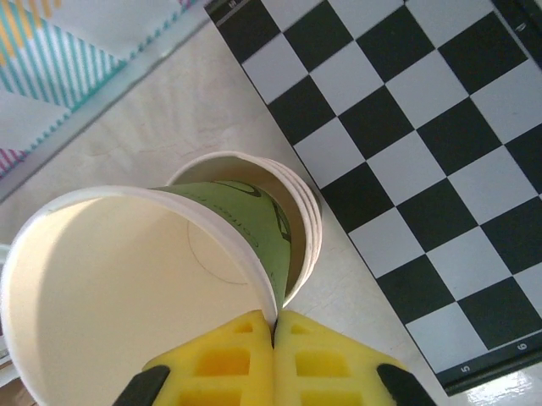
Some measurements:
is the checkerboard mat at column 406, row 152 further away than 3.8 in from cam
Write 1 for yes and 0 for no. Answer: 1
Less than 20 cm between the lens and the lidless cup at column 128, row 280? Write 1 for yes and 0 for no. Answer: 1
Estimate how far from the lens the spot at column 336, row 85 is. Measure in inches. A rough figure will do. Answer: 10 in
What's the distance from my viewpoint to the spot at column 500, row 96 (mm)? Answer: 219 mm
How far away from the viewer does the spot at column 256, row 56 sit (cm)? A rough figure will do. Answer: 26 cm
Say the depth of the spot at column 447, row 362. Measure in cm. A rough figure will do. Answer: 24 cm
